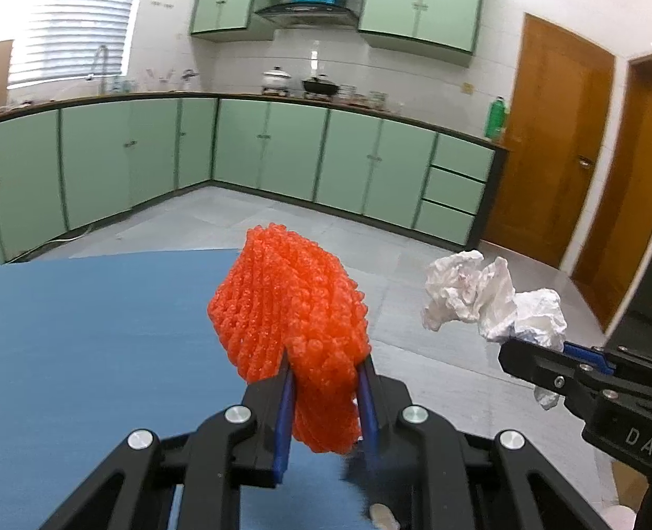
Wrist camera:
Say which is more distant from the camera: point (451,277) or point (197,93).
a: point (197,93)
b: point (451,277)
a
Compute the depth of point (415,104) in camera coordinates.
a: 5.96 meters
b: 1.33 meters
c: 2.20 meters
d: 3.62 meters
c
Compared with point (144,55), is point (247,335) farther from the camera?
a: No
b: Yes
a
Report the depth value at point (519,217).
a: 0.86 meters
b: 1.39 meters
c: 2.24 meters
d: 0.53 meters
c
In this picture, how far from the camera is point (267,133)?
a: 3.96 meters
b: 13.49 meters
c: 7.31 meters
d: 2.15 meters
d
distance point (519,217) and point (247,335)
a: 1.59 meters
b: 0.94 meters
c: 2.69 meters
c
